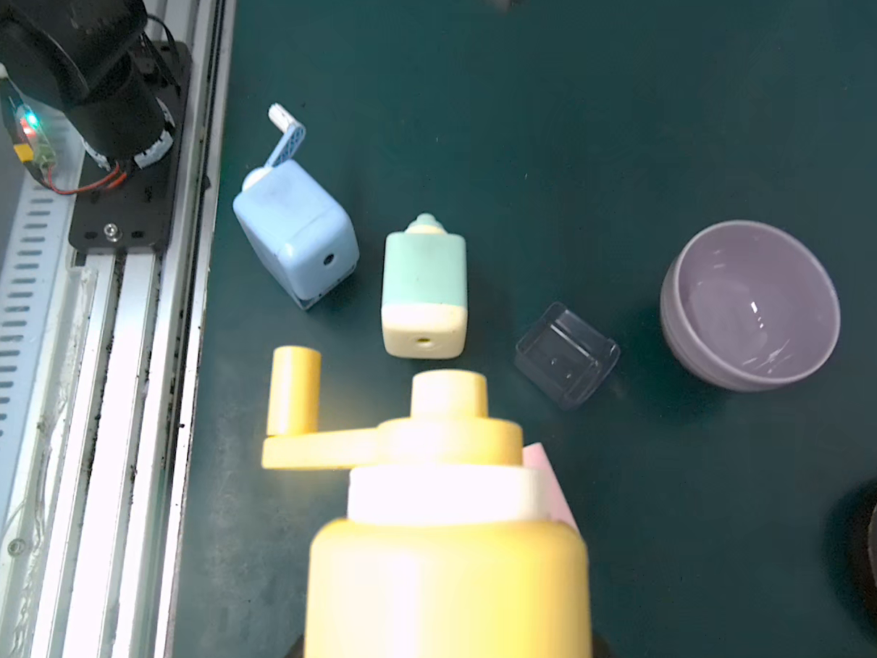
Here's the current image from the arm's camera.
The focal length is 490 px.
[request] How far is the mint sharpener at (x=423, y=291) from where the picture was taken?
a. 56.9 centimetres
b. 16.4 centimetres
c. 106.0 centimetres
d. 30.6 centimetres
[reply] d.
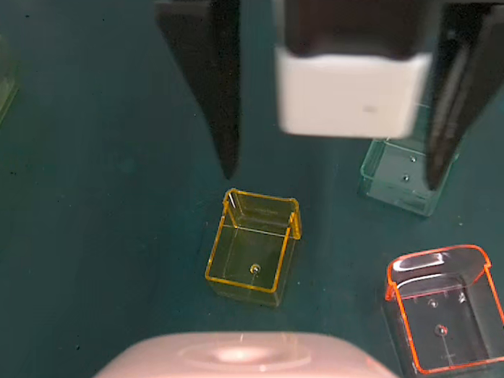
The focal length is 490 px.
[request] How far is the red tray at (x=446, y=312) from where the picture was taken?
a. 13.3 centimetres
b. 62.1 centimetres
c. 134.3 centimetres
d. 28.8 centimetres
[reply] d.
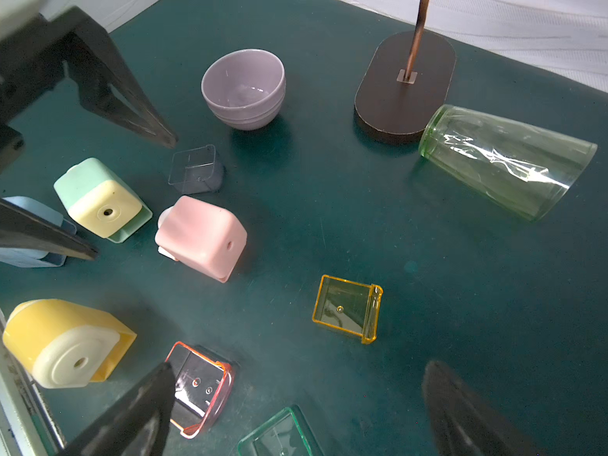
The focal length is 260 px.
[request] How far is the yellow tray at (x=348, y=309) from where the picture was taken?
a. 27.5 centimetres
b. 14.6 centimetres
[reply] a.
